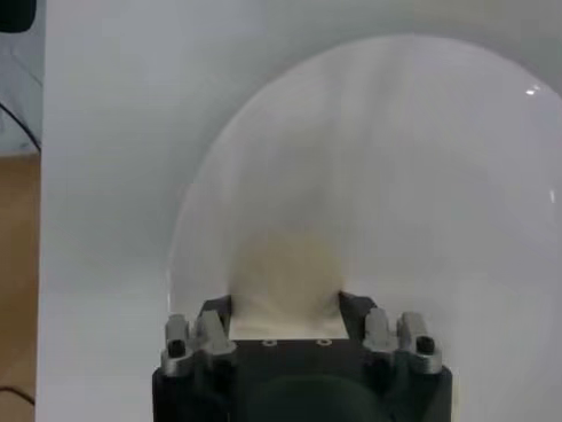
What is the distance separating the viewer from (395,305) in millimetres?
264

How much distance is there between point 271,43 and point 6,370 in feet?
3.673

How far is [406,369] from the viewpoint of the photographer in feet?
0.495

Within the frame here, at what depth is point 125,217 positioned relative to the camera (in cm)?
23.7

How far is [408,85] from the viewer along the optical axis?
24.3cm

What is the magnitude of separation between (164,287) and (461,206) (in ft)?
0.687

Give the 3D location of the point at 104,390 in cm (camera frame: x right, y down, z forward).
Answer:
(-11.6, 11.7, 24.0)

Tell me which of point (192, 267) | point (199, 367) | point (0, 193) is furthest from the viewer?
point (0, 193)

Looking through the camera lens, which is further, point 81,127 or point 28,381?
point 28,381

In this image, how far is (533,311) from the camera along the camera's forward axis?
278 mm

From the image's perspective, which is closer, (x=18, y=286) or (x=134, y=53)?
(x=134, y=53)

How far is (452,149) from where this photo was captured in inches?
10.15

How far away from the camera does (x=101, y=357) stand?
0.783 feet

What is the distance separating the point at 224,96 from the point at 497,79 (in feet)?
0.577

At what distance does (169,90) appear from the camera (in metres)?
0.237

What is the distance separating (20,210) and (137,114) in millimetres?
897

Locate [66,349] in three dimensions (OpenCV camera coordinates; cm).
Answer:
(-13.8, 8.9, 23.6)
